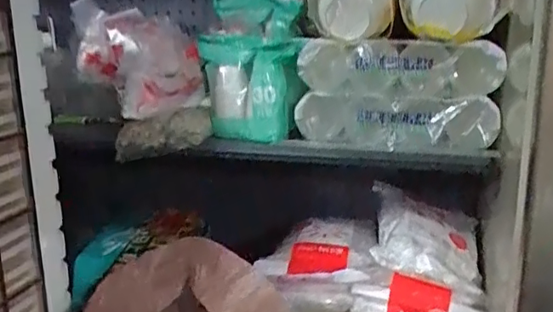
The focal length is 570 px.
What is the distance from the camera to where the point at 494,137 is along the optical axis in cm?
79.4

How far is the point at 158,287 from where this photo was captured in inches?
28.44

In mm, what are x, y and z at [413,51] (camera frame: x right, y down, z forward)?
(189, -143, 778)

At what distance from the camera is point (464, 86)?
777 millimetres

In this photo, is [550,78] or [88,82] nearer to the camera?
[550,78]

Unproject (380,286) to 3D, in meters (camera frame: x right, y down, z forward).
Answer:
(0.160, 0.200, 0.868)

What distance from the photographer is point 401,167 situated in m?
0.77

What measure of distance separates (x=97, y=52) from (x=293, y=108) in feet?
1.21

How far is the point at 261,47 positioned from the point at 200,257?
0.31 m

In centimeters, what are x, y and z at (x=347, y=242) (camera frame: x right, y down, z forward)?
(11.5, 14.0, 91.8)

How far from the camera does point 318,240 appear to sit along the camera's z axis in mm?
935

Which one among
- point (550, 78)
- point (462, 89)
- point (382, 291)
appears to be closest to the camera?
point (550, 78)

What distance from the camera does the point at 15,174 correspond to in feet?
2.19

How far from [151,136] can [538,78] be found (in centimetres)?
51.0

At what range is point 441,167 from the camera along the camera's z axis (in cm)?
74.6

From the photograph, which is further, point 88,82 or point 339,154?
point 88,82

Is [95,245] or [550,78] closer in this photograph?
[550,78]

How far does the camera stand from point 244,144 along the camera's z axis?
2.801ft

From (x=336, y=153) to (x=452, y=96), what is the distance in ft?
0.58

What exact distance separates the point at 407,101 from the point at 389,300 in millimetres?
308

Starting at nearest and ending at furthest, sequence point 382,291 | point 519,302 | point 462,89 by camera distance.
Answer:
point 519,302
point 462,89
point 382,291

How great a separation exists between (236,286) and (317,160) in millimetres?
209

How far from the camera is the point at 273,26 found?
0.96 metres
